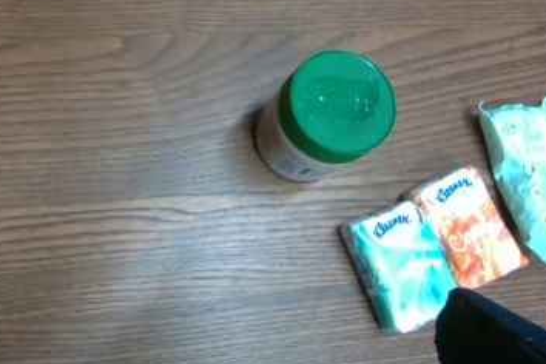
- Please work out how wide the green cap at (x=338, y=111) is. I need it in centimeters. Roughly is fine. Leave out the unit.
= 7
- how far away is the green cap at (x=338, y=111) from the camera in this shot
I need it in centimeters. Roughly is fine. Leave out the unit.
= 29
